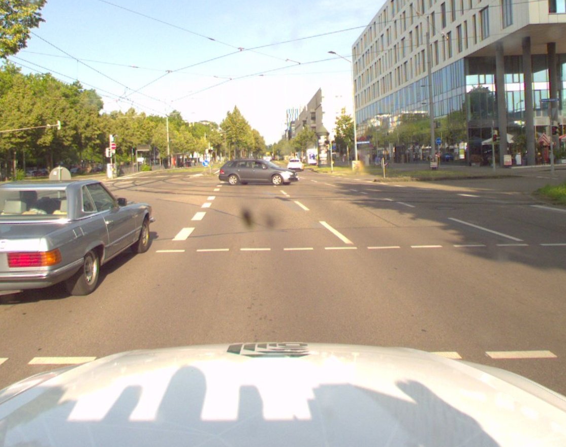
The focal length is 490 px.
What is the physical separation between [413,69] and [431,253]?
2424 inches

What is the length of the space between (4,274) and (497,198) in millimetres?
14733

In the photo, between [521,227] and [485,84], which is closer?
[521,227]

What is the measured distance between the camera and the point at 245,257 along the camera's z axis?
7604 millimetres

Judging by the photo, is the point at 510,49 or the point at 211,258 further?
the point at 510,49

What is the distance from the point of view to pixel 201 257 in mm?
7656

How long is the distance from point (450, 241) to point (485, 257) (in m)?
1.39

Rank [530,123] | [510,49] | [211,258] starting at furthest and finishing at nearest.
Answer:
[510,49], [530,123], [211,258]

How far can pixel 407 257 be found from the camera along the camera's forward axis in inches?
296

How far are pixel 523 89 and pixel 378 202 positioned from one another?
4093 cm

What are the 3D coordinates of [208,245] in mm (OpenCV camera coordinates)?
(-1303, 351, 8563)

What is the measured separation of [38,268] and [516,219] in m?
9.99

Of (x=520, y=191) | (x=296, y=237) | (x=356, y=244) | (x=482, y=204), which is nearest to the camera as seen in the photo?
(x=356, y=244)

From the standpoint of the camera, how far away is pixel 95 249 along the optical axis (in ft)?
19.5

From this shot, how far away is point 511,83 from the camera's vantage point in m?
48.0

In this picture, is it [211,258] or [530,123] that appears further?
[530,123]

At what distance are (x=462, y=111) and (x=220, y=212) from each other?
42.0m

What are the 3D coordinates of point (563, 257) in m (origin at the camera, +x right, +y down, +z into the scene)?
(3.96, 0.45, 7.32)

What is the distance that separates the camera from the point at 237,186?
2620cm

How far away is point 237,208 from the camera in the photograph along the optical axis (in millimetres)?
14485

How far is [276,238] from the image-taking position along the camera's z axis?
924 centimetres

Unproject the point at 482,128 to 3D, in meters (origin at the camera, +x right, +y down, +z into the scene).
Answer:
(19.56, -9.29, 48.72)

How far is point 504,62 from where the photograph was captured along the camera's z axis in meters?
41.4
